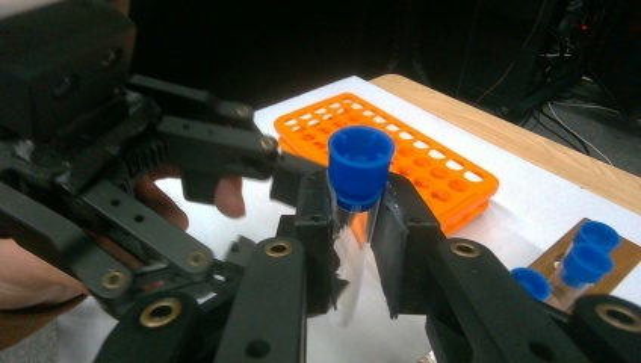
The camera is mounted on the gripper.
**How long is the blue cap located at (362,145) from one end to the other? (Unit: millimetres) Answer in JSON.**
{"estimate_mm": 19}

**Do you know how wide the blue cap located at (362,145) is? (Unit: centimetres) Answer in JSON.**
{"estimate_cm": 1.2}

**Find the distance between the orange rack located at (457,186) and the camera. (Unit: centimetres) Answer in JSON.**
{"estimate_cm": 31.0}

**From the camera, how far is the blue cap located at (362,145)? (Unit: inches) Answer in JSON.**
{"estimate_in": 2.9}

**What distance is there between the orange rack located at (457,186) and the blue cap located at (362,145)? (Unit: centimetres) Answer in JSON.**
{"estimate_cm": 26.5}

